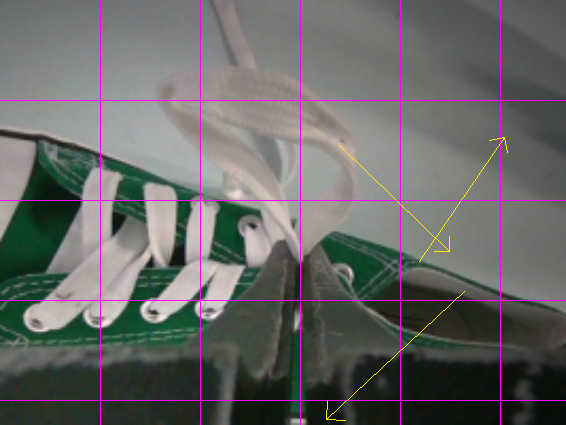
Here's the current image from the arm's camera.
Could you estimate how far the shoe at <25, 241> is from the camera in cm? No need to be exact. ~16 centimetres.
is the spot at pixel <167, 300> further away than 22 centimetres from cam No.
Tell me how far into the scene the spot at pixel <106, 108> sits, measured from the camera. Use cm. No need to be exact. ~24 centimetres.
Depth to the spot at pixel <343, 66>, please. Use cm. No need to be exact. ~30 centimetres.
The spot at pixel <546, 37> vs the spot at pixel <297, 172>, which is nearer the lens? The spot at pixel <297, 172>.
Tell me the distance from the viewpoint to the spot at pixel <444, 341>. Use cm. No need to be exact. ~19 centimetres.
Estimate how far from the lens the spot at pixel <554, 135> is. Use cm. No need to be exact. ~35 centimetres.
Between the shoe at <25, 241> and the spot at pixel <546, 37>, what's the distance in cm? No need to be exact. ~40 centimetres.
